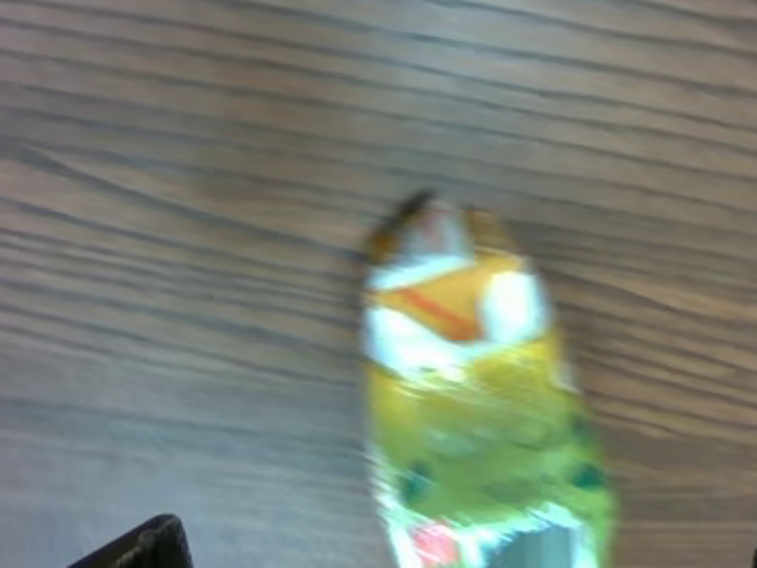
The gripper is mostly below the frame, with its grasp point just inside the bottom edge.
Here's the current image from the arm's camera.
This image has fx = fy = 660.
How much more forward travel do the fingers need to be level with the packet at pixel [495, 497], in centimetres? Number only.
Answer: 6.5
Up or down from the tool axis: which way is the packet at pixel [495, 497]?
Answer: down
